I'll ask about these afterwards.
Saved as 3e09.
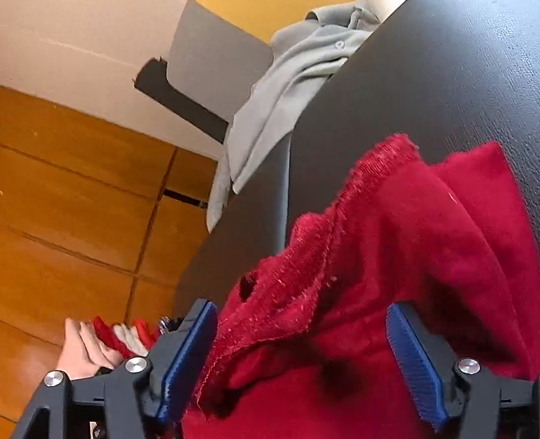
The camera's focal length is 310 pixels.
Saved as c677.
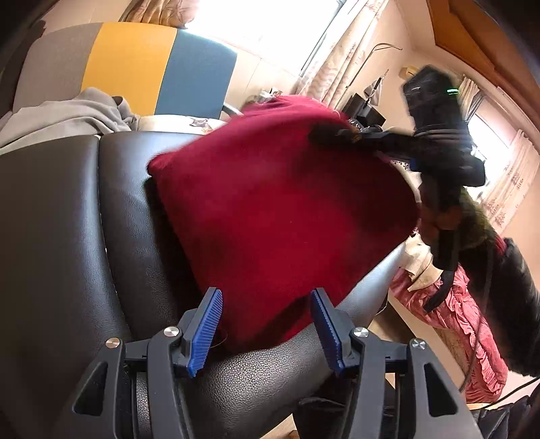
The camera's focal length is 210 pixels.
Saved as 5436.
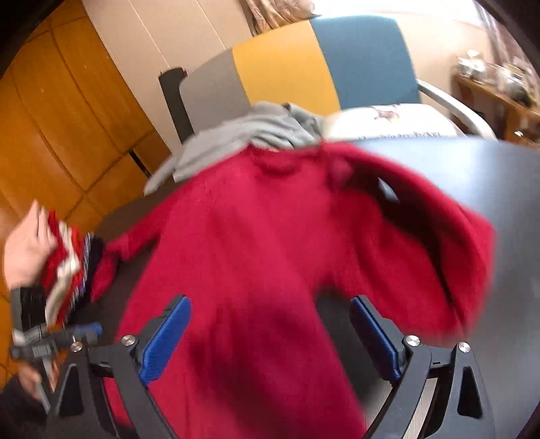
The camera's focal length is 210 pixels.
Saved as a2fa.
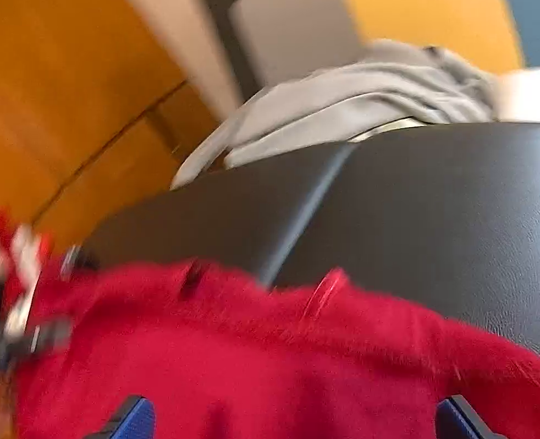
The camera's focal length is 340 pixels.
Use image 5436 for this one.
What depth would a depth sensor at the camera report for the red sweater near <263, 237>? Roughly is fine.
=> 0.2 m
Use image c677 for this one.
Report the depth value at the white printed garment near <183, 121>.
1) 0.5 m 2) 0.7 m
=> 2
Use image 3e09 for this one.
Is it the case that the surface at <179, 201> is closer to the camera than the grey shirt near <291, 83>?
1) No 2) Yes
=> 1
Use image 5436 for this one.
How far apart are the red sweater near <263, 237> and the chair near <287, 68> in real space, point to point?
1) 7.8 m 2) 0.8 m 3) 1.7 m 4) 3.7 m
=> 2
